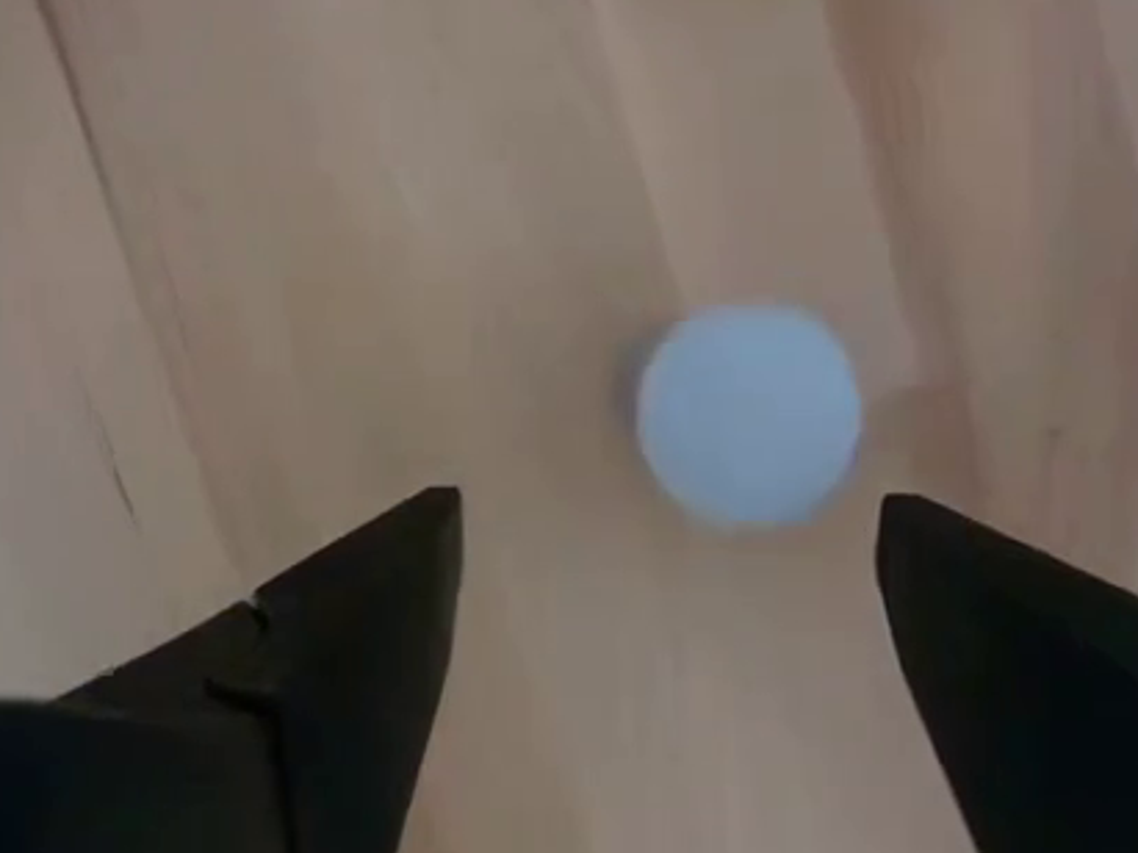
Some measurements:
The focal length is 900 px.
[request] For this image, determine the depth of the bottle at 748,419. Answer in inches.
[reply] ~3.8 in
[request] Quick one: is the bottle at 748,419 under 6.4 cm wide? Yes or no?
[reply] Yes
